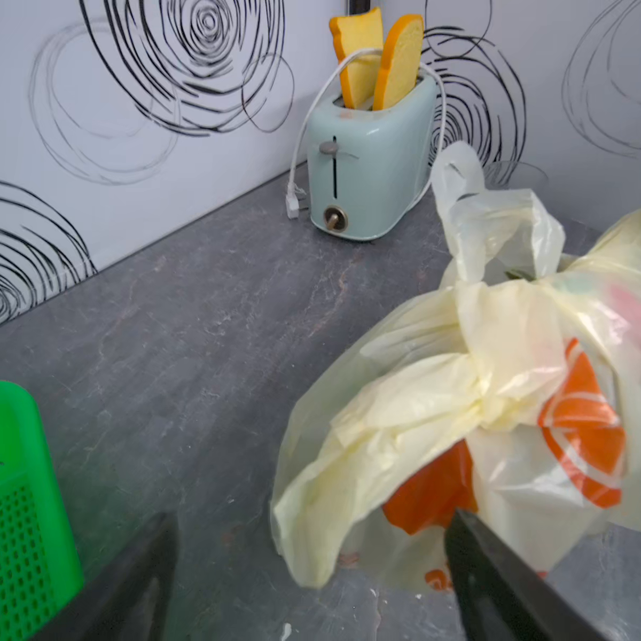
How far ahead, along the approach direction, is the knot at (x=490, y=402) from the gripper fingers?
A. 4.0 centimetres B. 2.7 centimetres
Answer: B. 2.7 centimetres
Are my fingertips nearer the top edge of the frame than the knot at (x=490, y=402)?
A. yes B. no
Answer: B. no
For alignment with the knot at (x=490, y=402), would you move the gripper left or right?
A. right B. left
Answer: A. right
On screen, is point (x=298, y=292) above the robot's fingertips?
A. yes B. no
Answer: A. yes
